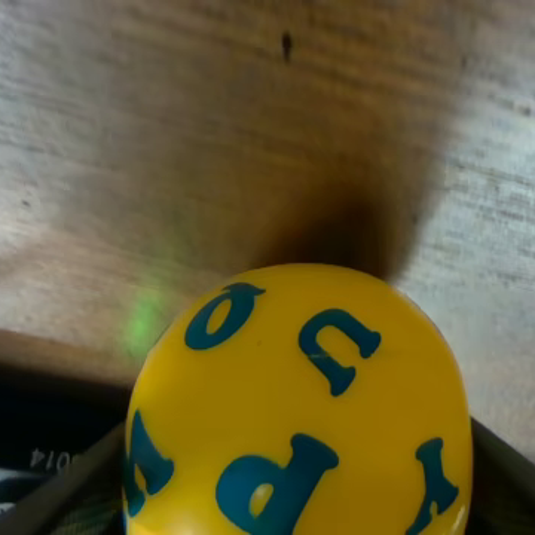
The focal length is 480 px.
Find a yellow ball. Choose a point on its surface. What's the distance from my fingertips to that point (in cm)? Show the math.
Where the fingertips would meet: pixel (298, 439), depth: about 9.5 cm
Yellow ball: pixel (299, 421), depth: about 6.6 cm
Forward = object depth - fingertip depth = 6.6 - 9.5 = -2.9 cm
Right of the fingertips: about 0.0 cm
Down from the fingertips: about -1.3 cm
Total distance = sqrt(forward^2 + right^2 + down^2) = sqrt((-2.9)^2 + 0.0^2 + (-1.3)^2) = 3.2 cm
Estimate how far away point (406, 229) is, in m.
0.093
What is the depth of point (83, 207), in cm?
9.5
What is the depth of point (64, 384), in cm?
16.4
